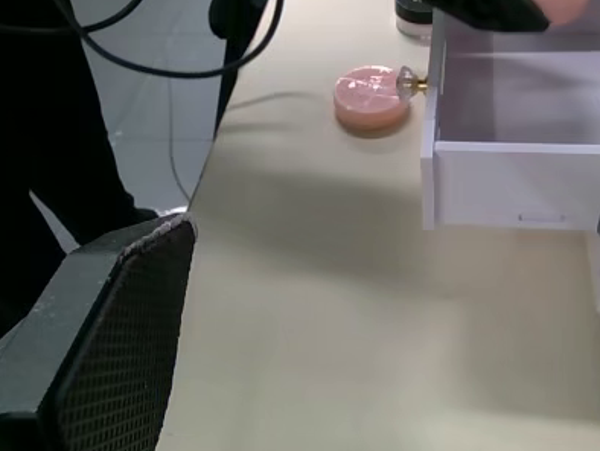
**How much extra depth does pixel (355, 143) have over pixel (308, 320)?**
79 millimeters

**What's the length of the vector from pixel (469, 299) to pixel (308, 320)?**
82 millimeters

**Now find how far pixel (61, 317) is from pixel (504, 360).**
244 millimeters

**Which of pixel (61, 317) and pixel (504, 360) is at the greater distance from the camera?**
pixel (504, 360)

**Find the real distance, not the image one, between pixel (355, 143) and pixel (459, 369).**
168 millimeters

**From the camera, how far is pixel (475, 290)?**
300 millimeters

